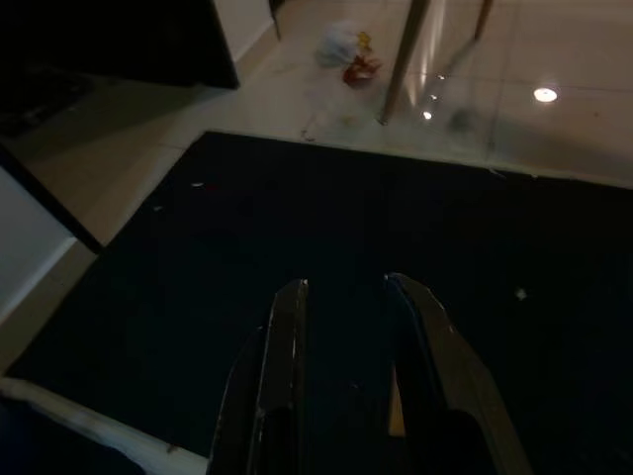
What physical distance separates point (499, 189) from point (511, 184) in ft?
0.121

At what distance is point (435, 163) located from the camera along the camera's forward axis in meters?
1.156

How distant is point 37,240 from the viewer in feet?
3.087

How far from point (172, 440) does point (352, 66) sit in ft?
4.245

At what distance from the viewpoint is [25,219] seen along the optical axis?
2.981 feet

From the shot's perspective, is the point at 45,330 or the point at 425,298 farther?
the point at 45,330

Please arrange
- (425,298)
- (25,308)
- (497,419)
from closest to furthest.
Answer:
(497,419)
(425,298)
(25,308)

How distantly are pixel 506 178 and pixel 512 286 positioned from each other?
1.146 ft

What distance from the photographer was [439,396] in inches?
2.70

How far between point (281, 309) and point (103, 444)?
88.0 cm

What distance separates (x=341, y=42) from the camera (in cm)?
152.9

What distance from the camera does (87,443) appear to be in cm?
77.1

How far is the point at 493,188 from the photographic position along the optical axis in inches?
42.01

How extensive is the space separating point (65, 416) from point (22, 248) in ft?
1.256

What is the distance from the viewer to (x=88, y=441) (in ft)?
2.540

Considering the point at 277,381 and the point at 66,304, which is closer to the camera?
the point at 277,381

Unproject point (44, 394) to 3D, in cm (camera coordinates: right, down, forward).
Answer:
(-56.7, 33.6, 84.2)

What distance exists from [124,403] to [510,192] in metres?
1.022

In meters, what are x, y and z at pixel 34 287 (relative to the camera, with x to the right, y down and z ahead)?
(-0.661, 0.129, 0.946)

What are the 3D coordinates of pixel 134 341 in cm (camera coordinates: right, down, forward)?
(-40.0, 23.9, 88.5)

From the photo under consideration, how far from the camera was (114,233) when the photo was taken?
1130mm

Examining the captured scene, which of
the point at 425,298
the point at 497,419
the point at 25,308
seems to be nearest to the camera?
the point at 497,419
